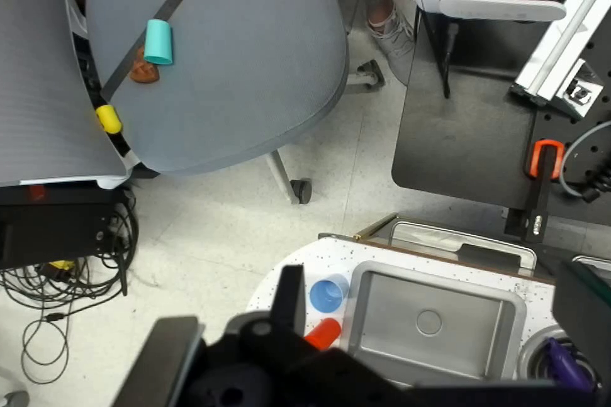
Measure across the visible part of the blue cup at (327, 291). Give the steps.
Physical span ≈ 4.6 cm
Edge pixels: (314, 283), (342, 301)
Apparent span = sqrt((342 - 314)^2 + (301 - 283)^2) = 33 px
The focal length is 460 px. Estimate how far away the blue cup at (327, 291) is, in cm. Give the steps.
Depth = focal length * physical span / apparent span = 460 * 4.6 / 33 = 64.1 cm
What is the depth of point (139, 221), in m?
1.426
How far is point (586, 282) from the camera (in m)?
0.132
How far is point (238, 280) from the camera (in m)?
1.364
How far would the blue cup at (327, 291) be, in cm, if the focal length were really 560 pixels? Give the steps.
Depth = focal length * physical span / apparent span = 560 * 4.6 / 33 = 78.1 cm
